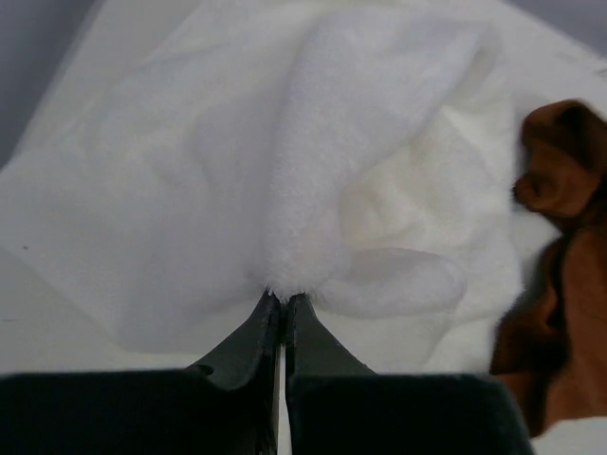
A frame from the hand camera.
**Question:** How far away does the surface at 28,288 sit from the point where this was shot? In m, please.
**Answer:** Around 0.275 metres.

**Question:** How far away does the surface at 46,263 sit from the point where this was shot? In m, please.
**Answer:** Around 0.278 metres.

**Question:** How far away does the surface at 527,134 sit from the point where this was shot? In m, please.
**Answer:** Around 0.319 metres.

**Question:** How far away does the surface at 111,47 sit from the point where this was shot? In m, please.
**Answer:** Around 0.292 metres.

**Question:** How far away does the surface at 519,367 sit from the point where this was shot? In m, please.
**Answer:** Around 0.308 metres.

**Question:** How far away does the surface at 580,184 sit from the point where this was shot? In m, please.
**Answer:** Around 0.300 metres.

